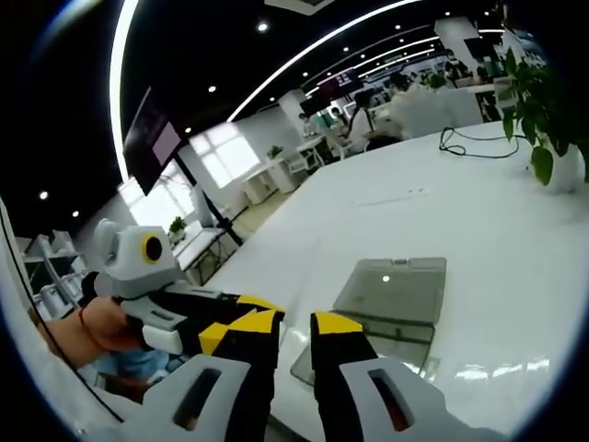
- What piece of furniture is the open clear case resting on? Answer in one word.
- Table
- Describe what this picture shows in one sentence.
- A fisheye view of a busy office shows yellow-tipped gripper fingers in front of an open clear plastic case on a white table, with a hand and another gripper device at the left and people in the background.
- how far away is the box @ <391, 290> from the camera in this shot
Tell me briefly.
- About 25.9cm from the camera.
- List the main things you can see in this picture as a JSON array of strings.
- ["white table", "open clear plastic case", "gripper with yellow-tipped fingers", "second gripper device", "hand", "green plant", "black cable", "screen", "people", "windows", "ceiling lights"]
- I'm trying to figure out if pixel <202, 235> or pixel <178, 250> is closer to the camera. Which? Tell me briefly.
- pixel <202, 235>
